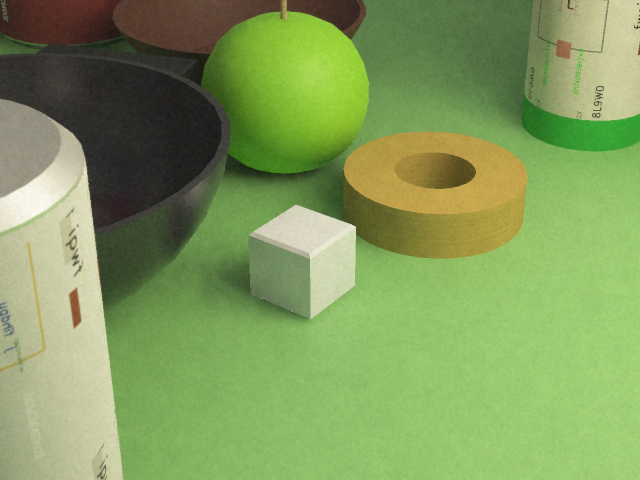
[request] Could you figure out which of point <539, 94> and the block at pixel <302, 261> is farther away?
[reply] From the camera's viewpoint, the farther of point <539, 94> and the block at pixel <302, 261> is point <539, 94>.
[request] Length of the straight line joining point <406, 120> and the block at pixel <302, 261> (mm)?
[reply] The distance separating point <406, 120> and the block at pixel <302, 261> is roughly 174 millimetres.
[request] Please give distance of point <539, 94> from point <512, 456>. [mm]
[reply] The estimated distance from point <512, 456> to point <539, 94> is 222 millimetres.
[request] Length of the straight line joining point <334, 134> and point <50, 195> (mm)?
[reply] Straight-line distance, point <334, 134> to point <50, 195>: 252 millimetres.
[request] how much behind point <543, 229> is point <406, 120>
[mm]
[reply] The range offset of point <406, 120> beyond point <543, 229> is 90 millimetres.
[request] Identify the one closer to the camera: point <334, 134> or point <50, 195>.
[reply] Between point <334, 134> and point <50, 195>, the one closer to the camera is point <50, 195>.
